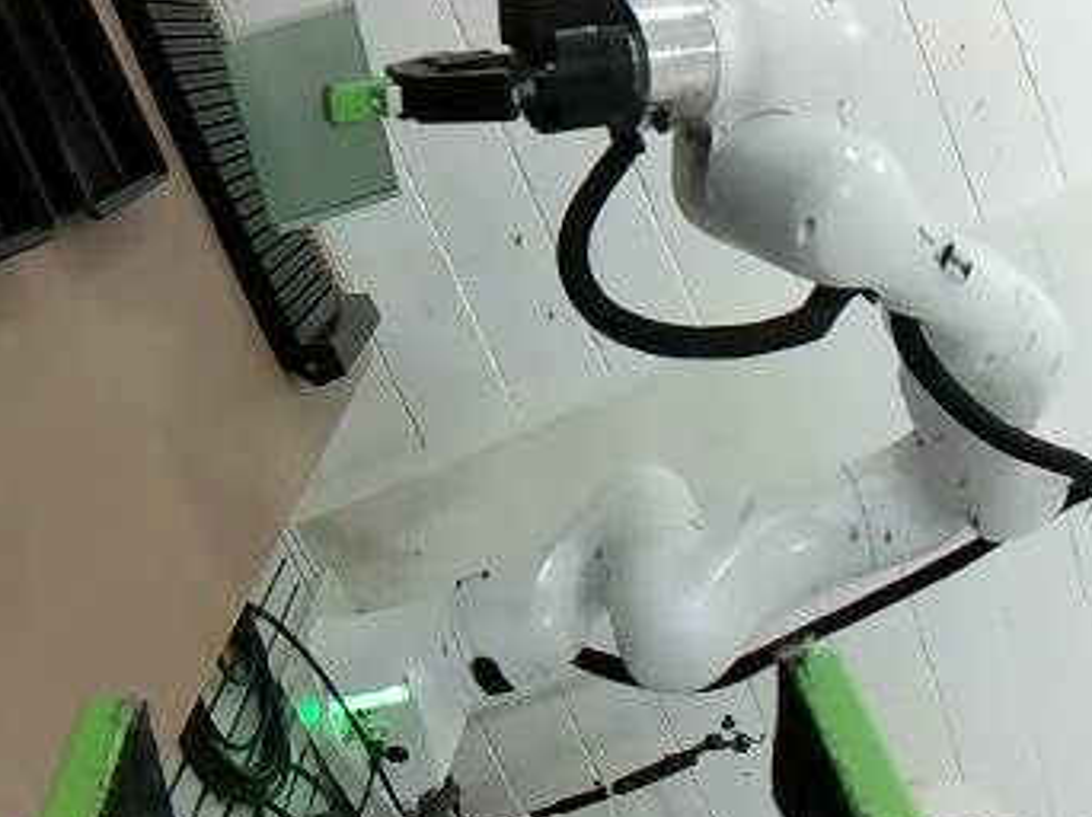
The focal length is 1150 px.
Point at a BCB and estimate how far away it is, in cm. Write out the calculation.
Pixel: (308, 113)
Endpoints: (290, 19), (344, 216)
Apparent size = sqrt((344 - 290)^2 + (216 - 19)^2) = 204 px
True size: about 11.5 cm
Distance = focal length * true size / apparent size = 1150 * 11.5 / 204 = 64.8 cm
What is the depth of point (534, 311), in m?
2.123
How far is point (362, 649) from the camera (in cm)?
103.6
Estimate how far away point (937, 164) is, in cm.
202.2
